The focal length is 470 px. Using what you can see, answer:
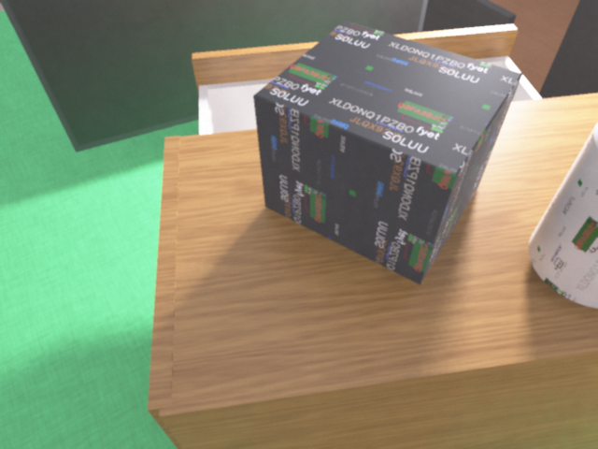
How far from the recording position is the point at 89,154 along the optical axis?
856mm

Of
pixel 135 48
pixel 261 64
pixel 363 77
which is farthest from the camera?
pixel 135 48

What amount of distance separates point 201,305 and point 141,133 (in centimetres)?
55.4

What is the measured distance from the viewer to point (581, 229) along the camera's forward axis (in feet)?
0.729

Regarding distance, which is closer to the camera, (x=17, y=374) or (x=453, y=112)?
(x=453, y=112)

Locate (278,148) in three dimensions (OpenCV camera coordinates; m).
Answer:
(-0.011, -0.041, 0.255)

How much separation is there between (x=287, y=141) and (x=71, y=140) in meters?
0.570

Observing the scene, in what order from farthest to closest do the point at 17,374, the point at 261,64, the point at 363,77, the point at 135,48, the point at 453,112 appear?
the point at 135,48 → the point at 17,374 → the point at 261,64 → the point at 363,77 → the point at 453,112

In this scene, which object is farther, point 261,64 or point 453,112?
point 261,64

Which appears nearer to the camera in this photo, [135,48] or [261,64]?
[261,64]

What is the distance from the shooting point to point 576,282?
240 mm

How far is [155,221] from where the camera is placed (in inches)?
29.54

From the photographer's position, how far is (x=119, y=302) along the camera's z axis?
2.148 ft

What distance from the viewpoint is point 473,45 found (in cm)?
47.7

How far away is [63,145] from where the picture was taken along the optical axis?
2.869 ft

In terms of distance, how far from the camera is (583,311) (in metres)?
0.251

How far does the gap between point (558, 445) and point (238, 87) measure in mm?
437

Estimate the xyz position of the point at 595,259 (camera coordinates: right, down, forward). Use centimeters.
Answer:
(14.2, 1.7, 22.4)

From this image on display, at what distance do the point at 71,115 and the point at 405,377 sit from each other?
2.060 feet

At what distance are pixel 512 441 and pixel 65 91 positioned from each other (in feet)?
2.178

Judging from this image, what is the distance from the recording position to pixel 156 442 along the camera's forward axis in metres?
0.535

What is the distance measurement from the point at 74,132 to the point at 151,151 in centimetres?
17.8

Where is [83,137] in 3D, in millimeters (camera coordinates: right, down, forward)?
(-325, -130, 706)
